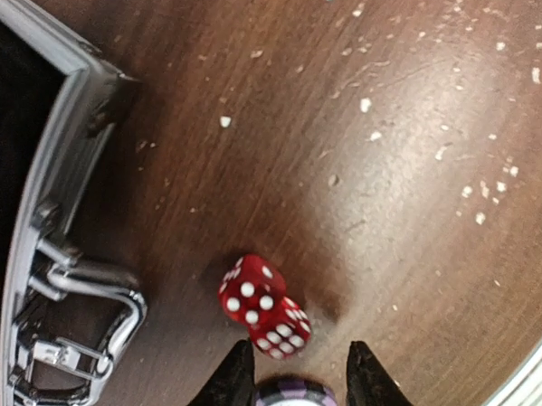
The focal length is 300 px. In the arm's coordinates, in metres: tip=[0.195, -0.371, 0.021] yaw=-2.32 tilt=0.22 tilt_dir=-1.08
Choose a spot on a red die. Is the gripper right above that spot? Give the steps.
Red die: pixel (280, 337)
Where the gripper would land: (300, 355)
Error right in the image ≈ -0.006 m
Error up in the image ≈ 0.009 m
Image right, in the arm's axes = (cos(yaw), sin(yaw)) = (cos(-2.32), sin(-2.32)) = (-0.681, -0.732)
Image up, in the arm's axes = (-sin(yaw), cos(yaw)) = (0.732, -0.681)
Move = error right × image right + error up × image up = -0.006 × (-0.681, -0.732) + 0.009 × (0.732, -0.681) = (0.011, -0.002) m
Target = tip + move = (0.195, -0.371) + (0.011, -0.002) = (0.206, -0.373) m
Distance to move = √(0.011² + (-0.002)²) = 0.011 m
Lined up (within 0.02 m)? 0.011 < 0.02, so yes
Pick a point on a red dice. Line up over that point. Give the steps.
Red dice: pixel (254, 299)
Where the gripper would land: (300, 355)
Error right in the image ≈ -0.013 m
Error up in the image ≈ 0.025 m
Image right, in the arm's axes = (cos(yaw), sin(yaw)) = (cos(-2.32), sin(-2.32)) = (-0.681, -0.732)
Image up, in the arm's axes = (-sin(yaw), cos(yaw)) = (0.732, -0.681)
Move = error right × image right + error up × image up = -0.013 × (-0.681, -0.732) + 0.025 × (0.732, -0.681) = (0.027, -0.008) m
Target = tip + move = (0.195, -0.371) + (0.027, -0.008) = (0.222, -0.379) m
Distance to move = √(0.027² + (-0.008)²) = 0.028 m
Lined up before the move (within 0.02 m)? 0.028 ≥ 0.02, so no
